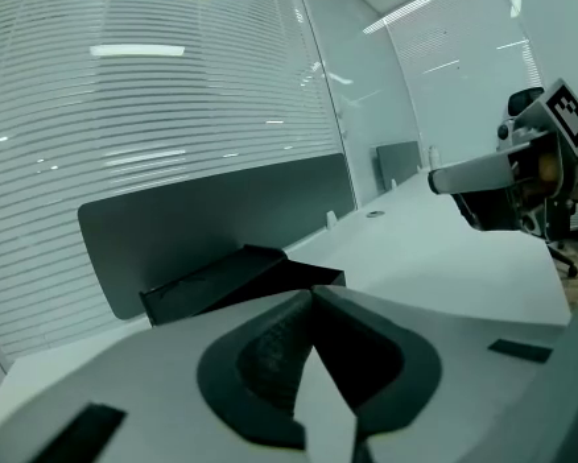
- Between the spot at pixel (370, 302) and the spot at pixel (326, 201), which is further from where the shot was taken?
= spot at pixel (326, 201)
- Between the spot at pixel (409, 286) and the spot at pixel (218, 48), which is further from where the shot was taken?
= spot at pixel (218, 48)
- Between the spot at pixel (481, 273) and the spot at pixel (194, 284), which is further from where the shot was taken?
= spot at pixel (194, 284)
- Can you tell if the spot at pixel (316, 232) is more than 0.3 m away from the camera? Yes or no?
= Yes
